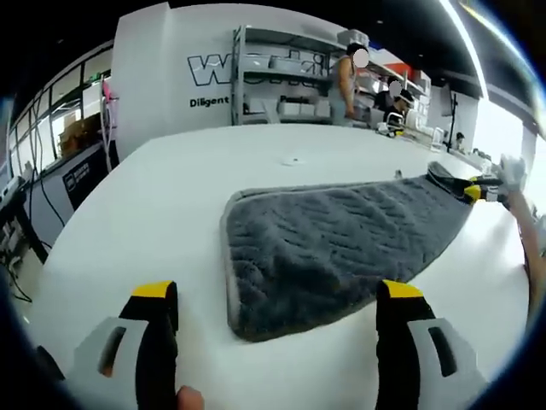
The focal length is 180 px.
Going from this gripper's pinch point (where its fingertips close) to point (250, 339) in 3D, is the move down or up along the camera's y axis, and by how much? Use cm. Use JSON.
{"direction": "down", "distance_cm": 3.4}

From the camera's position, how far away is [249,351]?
3.30 inches

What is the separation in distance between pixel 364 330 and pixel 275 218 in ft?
0.427

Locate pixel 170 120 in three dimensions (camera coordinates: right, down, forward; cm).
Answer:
(-140.6, -112.3, 191.7)

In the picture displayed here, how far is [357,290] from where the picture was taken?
11.2 centimetres

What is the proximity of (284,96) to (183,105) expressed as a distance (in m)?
1.453

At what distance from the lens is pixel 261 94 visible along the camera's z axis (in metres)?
2.224

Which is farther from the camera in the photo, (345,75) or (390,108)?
(390,108)

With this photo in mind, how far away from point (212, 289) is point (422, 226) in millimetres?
247

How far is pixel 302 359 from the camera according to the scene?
8.0 cm

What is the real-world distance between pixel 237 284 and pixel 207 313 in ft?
0.109

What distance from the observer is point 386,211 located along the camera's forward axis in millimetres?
202

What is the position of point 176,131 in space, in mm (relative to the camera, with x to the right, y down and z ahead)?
(-1350, -993, 2037)

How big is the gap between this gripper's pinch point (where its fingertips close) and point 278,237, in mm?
39

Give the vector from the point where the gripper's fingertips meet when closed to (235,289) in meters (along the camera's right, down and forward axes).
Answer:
(-0.023, 0.003, -0.018)

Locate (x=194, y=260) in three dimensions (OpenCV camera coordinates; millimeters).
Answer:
(-73, 49, 144)

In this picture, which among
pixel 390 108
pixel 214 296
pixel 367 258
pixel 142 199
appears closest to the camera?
pixel 214 296

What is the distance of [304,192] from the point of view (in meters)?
0.234

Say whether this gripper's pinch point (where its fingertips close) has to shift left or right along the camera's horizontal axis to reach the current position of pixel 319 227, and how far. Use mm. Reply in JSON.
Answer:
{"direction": "right", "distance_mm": 45}

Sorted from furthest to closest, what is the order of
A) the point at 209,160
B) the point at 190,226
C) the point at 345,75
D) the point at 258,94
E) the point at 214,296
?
the point at 258,94, the point at 345,75, the point at 209,160, the point at 190,226, the point at 214,296

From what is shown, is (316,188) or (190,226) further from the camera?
(316,188)

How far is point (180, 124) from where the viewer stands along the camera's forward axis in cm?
201.3

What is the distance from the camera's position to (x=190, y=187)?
26.2 cm

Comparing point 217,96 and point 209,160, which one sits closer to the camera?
point 209,160

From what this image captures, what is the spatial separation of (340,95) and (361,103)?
1716mm

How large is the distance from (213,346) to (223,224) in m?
0.111

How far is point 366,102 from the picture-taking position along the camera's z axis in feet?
9.024
